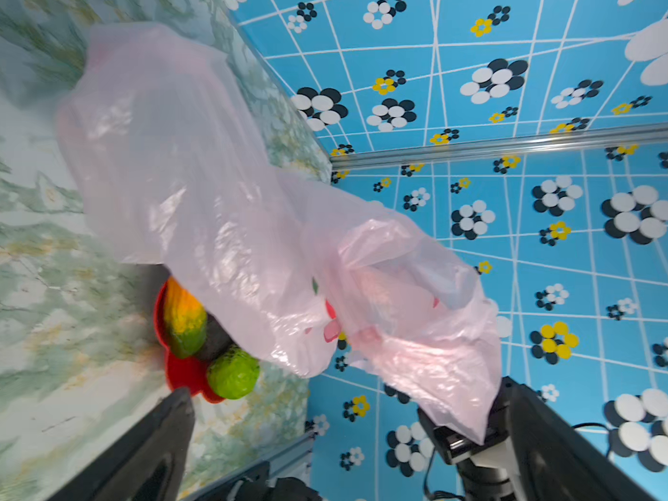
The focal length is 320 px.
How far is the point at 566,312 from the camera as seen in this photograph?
30.08 inches

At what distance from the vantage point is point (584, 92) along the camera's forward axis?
70.1 cm

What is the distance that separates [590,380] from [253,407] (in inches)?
28.55

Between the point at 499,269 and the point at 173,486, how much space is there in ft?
2.923

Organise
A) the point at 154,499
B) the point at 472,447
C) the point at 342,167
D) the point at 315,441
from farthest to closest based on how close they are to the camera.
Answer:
1. the point at 342,167
2. the point at 315,441
3. the point at 472,447
4. the point at 154,499

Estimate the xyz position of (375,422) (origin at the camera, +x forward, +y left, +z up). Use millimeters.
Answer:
(874, -110, -413)

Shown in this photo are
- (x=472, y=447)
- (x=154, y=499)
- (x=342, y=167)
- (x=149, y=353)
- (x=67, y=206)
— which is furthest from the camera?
(x=342, y=167)

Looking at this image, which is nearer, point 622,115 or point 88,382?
point 88,382

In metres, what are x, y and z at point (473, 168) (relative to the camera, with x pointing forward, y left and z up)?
(0.932, -0.417, 0.232)

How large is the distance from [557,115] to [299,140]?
0.663 meters

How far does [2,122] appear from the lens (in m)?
0.288

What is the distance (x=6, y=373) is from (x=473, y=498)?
436 millimetres

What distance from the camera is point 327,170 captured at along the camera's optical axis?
101.7 centimetres

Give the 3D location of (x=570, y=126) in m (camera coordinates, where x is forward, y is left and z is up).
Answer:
(0.813, -0.628, 0.310)

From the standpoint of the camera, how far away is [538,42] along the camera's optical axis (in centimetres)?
59.2

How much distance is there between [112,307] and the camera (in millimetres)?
391

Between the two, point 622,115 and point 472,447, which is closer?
point 472,447

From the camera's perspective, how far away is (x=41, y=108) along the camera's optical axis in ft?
1.029

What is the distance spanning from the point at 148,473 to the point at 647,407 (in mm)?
944

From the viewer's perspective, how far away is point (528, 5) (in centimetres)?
52.7

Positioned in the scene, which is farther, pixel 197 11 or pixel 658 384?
pixel 658 384

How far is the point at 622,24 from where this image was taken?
540mm

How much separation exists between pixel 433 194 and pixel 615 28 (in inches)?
20.25
